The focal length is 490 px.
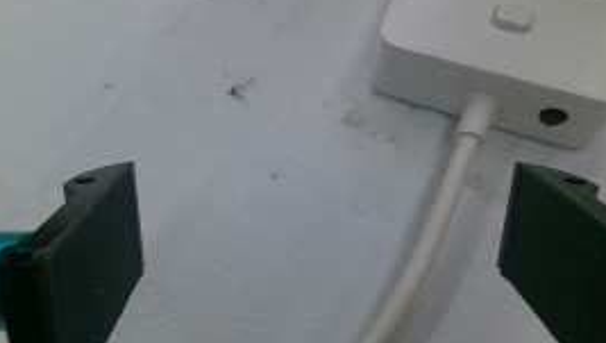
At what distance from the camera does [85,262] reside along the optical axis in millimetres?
78

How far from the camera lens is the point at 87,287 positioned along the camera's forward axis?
78 mm

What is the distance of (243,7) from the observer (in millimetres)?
232

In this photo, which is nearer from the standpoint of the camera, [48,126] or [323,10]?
[48,126]

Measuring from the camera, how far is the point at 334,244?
6.68 inches

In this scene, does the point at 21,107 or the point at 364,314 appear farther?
the point at 21,107

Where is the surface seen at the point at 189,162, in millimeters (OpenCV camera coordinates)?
(-44, -3, 188)

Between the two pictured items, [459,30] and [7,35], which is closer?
[459,30]

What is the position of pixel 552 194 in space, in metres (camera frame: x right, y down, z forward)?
(0.046, 0.004, 0.092)

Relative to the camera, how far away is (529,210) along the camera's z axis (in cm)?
9.9

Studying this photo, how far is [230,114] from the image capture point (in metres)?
0.200

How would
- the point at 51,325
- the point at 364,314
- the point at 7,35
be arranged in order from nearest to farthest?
the point at 51,325
the point at 364,314
the point at 7,35

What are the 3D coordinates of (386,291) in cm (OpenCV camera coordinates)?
(2.7, 3.9, 16.0)

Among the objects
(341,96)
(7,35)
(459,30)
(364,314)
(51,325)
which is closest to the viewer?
(51,325)

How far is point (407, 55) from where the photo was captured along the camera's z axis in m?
0.180

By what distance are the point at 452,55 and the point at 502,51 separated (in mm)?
17

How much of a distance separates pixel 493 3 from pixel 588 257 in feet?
0.433

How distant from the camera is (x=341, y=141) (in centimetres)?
19.2

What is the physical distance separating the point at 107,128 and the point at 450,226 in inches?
5.44

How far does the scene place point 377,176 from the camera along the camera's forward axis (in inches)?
7.24

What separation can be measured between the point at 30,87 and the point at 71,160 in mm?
48

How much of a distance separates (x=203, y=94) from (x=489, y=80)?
111mm

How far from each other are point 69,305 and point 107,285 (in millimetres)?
14
